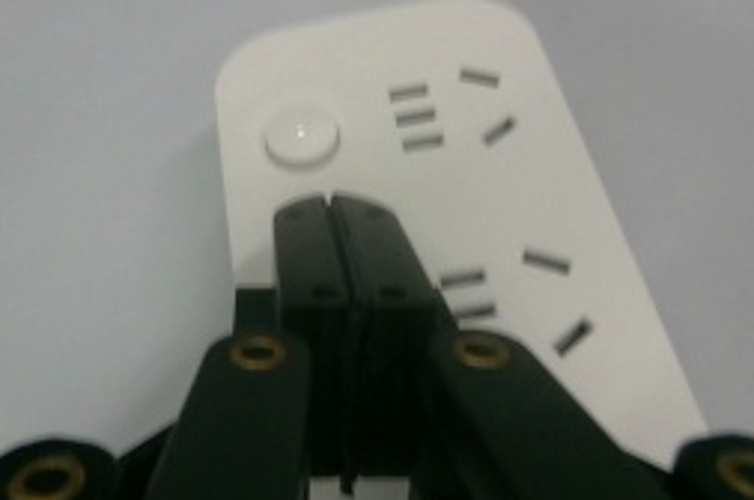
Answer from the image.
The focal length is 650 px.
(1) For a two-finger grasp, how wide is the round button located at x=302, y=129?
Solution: 1.5 cm
